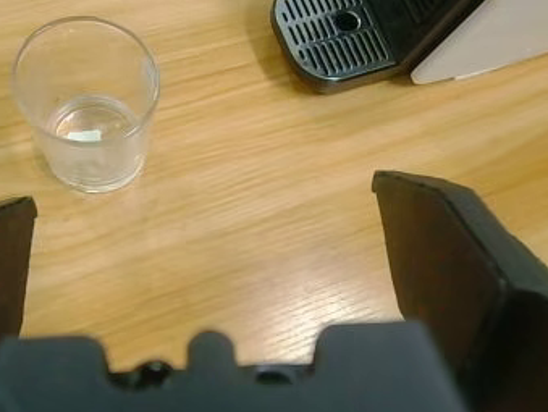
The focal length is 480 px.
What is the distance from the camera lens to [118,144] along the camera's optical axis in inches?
9.63

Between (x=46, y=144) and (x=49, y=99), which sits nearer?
(x=46, y=144)

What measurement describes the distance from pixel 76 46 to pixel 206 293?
0.16m

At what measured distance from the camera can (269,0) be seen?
38.2cm

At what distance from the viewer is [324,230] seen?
337 mm

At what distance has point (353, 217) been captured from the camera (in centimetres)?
34.7

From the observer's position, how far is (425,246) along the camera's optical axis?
0.11 meters

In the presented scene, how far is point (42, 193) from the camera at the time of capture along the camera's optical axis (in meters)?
0.28

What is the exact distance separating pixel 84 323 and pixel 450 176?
281 mm

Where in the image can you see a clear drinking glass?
(84, 105)

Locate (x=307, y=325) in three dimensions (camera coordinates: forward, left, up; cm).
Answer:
(31.3, -2.2, -7.7)

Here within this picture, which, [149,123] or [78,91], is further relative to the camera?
[78,91]

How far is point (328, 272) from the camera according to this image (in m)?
0.33

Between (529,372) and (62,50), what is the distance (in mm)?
264

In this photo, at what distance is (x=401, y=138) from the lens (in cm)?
38.1

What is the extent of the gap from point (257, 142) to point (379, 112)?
10.1 cm

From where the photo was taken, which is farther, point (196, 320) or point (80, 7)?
point (80, 7)

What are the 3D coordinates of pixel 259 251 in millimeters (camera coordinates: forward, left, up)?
(318, 10, -30)
